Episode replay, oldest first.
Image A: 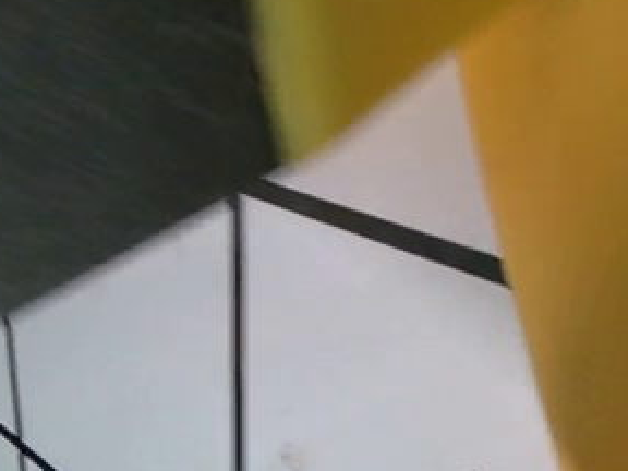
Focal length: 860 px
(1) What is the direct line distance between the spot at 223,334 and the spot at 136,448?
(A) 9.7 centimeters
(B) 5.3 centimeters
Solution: B
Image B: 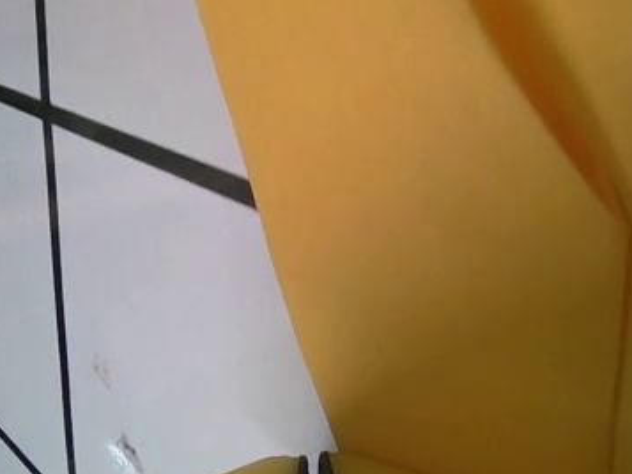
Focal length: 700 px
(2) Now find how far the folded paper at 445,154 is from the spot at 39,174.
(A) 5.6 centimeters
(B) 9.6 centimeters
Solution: B
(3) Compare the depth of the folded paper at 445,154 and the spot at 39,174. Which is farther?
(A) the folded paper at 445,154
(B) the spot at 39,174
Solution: B
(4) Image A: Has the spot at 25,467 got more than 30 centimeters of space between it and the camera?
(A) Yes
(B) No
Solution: B
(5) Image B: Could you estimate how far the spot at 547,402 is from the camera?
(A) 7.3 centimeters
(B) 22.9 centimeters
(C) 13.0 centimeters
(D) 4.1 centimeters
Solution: A
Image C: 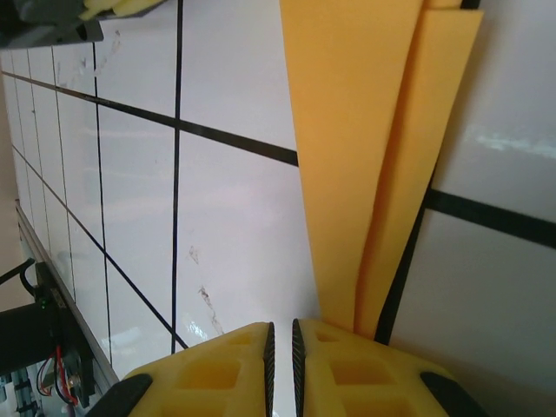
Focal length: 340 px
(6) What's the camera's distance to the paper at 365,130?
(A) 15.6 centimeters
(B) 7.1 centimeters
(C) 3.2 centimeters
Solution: B
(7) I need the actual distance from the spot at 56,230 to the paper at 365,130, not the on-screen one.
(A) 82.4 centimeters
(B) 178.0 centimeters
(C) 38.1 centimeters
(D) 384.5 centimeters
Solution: C
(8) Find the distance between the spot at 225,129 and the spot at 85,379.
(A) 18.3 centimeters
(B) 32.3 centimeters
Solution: B
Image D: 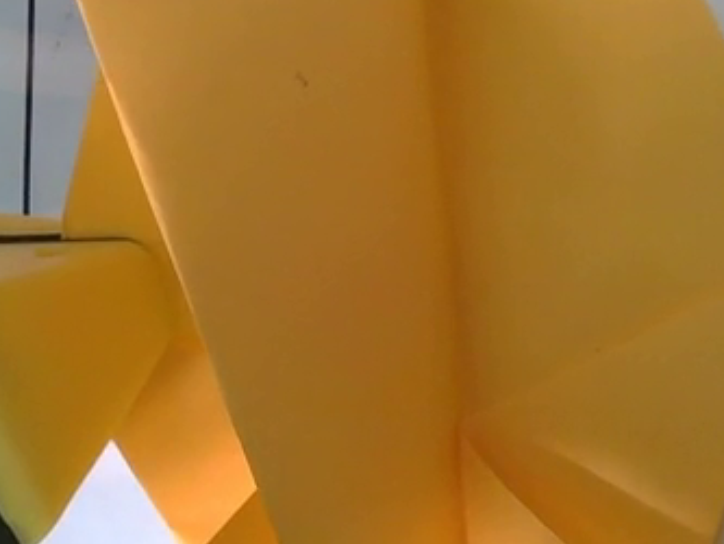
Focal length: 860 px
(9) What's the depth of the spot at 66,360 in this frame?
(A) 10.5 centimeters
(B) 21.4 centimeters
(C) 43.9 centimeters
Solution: A
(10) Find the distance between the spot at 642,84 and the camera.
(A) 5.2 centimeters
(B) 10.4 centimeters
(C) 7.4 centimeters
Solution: B
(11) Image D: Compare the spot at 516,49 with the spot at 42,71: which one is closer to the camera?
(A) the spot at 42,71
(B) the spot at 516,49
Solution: B
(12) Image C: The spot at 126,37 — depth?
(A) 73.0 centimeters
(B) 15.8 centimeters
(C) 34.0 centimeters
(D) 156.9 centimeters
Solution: B
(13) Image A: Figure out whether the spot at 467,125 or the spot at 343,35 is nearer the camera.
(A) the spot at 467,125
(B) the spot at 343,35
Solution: B
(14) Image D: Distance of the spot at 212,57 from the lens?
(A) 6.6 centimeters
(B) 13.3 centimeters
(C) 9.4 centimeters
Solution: C
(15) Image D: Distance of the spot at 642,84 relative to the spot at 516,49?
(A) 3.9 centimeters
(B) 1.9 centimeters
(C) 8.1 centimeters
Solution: B
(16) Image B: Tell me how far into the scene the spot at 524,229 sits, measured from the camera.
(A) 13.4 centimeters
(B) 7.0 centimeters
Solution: B
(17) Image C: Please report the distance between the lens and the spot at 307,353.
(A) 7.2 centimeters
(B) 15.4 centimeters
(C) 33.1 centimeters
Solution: A
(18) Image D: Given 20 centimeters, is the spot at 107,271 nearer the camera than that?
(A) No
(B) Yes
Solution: B
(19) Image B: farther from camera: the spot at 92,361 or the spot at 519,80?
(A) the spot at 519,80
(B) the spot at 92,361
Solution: B
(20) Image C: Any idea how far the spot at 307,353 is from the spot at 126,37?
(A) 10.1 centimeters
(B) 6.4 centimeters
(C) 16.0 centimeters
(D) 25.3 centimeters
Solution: C
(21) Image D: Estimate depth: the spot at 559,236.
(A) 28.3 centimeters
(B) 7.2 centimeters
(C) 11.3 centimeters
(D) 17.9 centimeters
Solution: C
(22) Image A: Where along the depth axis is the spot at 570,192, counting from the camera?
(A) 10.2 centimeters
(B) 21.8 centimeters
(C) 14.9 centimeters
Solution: A
